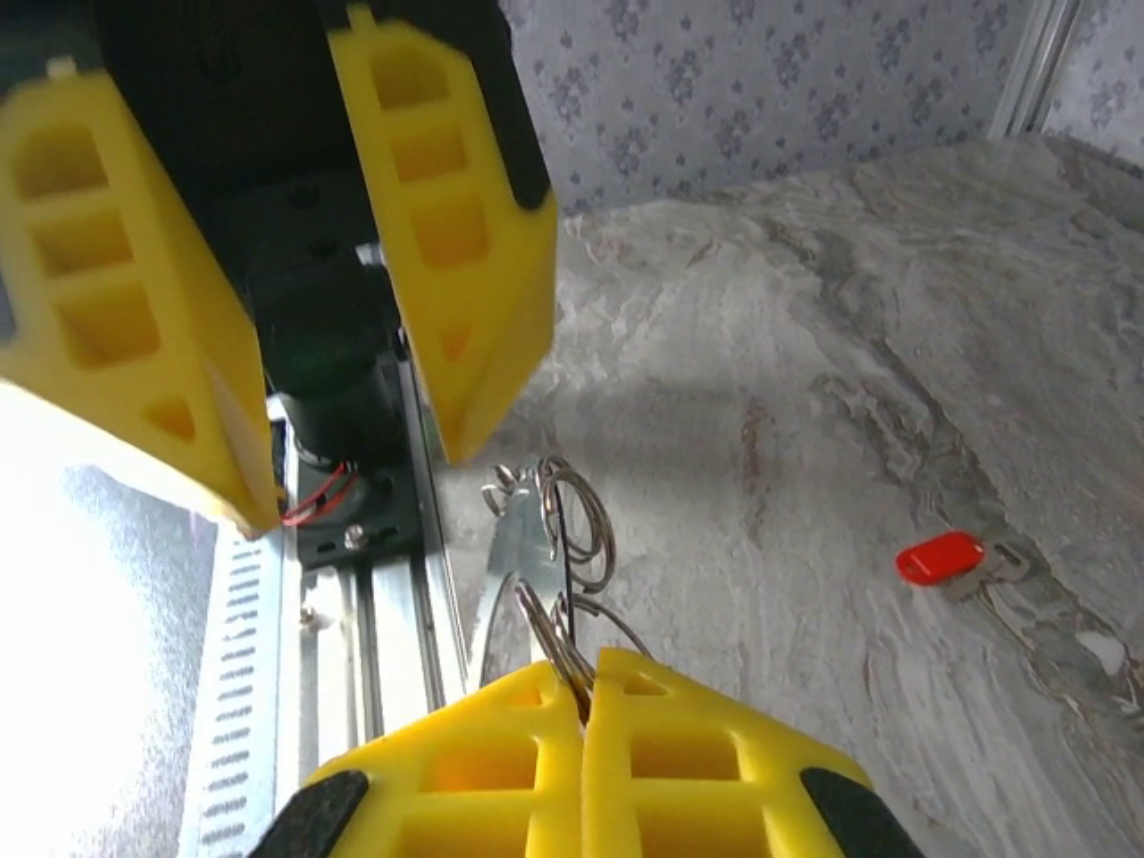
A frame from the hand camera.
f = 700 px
* **the small red-headed key at (955, 562) grasp width:** 0.03 metres
